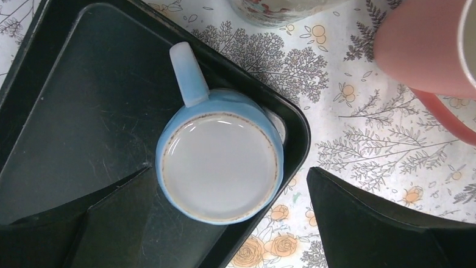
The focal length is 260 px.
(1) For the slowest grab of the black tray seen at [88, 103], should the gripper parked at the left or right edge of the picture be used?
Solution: right
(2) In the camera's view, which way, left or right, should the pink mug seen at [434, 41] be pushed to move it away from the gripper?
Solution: right
